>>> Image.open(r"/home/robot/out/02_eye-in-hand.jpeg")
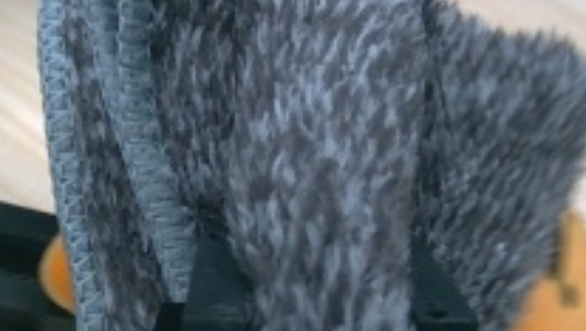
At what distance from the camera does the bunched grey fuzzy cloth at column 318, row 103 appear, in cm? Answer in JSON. {"estimate_cm": 7.8}
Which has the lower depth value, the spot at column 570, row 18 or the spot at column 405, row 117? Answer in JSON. {"estimate": "spot at column 405, row 117"}
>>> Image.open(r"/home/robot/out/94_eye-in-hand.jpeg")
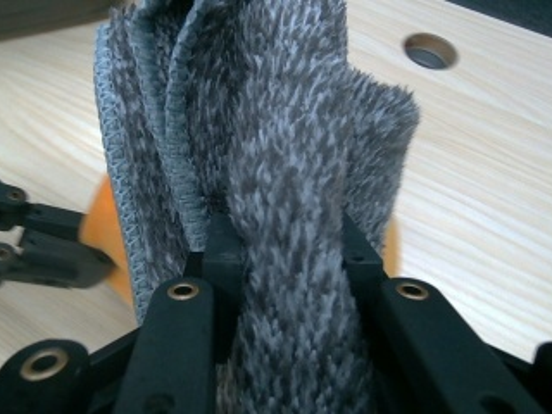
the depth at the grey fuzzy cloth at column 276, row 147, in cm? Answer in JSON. {"estimate_cm": 7.8}
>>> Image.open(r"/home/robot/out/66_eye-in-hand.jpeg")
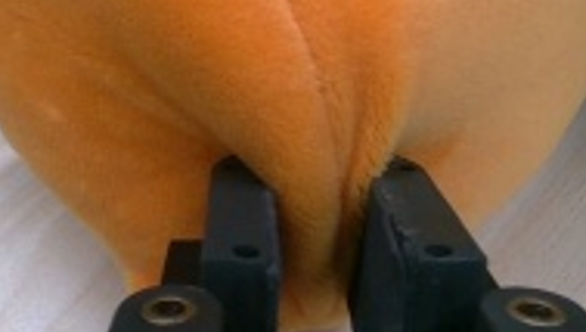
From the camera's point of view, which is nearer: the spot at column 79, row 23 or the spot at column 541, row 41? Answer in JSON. {"estimate": "spot at column 79, row 23"}
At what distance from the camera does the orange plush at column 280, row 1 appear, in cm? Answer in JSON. {"estimate_cm": 7.8}
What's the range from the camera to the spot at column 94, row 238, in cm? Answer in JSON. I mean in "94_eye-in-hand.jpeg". {"estimate_cm": 15.8}
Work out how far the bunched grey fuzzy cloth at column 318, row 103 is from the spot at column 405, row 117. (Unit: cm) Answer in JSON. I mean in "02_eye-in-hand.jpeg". {"estimate_cm": 1.1}
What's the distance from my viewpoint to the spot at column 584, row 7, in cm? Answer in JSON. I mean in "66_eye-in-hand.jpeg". {"estimate_cm": 12.2}
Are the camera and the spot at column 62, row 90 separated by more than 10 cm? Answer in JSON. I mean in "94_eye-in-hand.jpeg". {"estimate": true}
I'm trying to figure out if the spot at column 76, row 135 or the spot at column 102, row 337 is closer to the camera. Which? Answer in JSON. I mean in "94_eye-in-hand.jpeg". {"estimate": "spot at column 102, row 337"}
